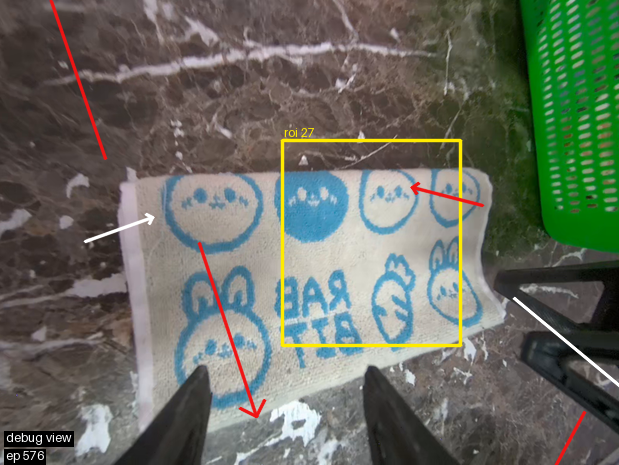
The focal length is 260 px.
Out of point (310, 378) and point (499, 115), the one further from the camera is point (499, 115).
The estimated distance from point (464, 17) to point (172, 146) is 28.6 cm.
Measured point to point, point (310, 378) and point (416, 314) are 9.3 cm apart.
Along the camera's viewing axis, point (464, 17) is 25.7 cm out.
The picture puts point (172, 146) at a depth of 14.1 cm.
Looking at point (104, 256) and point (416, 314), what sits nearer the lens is point (104, 256).
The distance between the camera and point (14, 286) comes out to 10.9 cm.
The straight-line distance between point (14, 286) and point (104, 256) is 3.8 cm.
